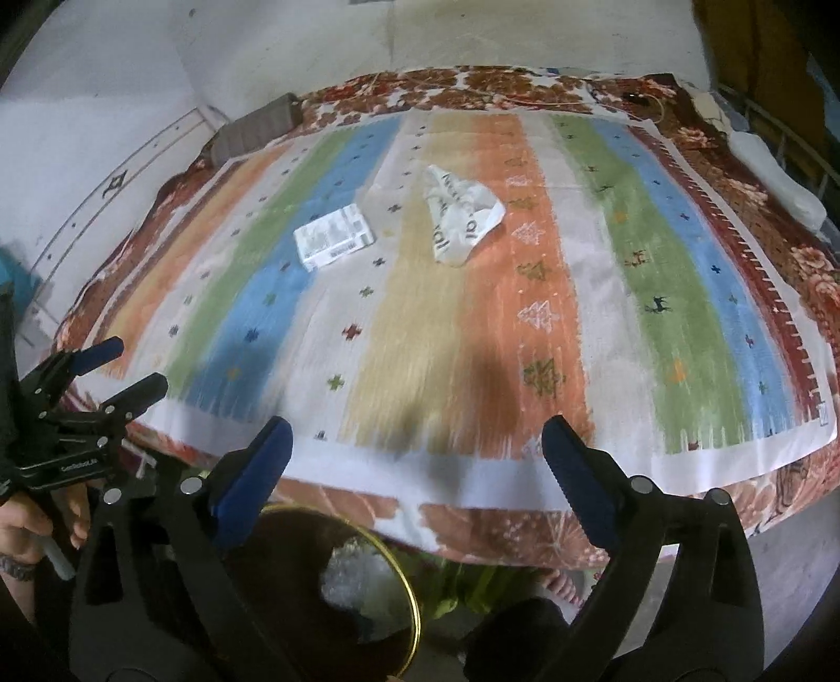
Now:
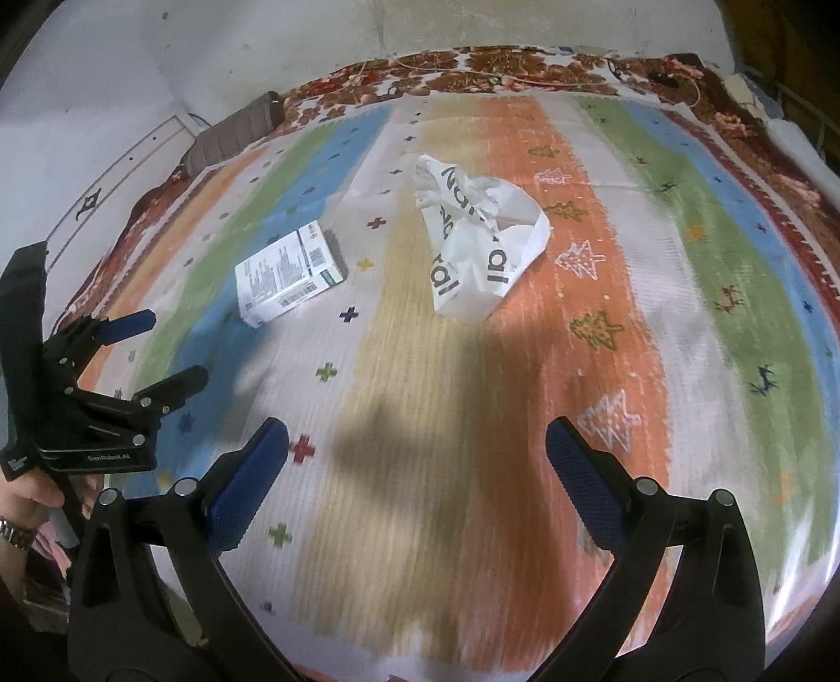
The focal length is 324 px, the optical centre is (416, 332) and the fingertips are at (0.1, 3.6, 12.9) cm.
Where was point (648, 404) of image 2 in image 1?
[564, 310]
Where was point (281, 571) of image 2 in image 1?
[334, 406]
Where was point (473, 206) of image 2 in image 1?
[459, 197]
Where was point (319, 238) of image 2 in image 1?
[358, 214]
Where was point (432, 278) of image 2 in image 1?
[433, 239]
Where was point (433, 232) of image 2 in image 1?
[434, 213]
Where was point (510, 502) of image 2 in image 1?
[478, 353]
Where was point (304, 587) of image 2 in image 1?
[350, 413]
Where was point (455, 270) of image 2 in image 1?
[448, 234]
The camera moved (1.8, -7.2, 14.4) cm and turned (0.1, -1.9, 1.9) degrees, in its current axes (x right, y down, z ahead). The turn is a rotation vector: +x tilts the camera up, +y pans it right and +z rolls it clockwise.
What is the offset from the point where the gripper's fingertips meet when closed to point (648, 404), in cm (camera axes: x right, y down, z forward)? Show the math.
Same point in image 1: (564, 310)
Lens distortion: too large to triangulate
Estimated depth ≈ 15.9 cm
Right of the camera ≈ 14.3 cm
Down from the camera ≈ 4.5 cm
From the fingertips = (right, down, depth) − fingertips = (14.3, 4.5, 15.9) − (0.1, 3.6, 12.9) = (14.2, 0.9, 3.0) cm
Between the fingers? no
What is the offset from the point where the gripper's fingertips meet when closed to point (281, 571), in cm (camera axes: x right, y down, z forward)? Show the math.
Same point in image 1: (334, 406)
Lens distortion: too large to triangulate
Estimated depth ≈ 14.2 cm
Right of the camera ≈ -8.1 cm
Down from the camera ≈ 14.4 cm
From the fingertips = (right, down, depth) − fingertips = (-8.1, 14.4, 14.2) − (0.1, 3.6, 12.9) = (-8.2, 10.8, 1.3) cm
Between the fingers? no
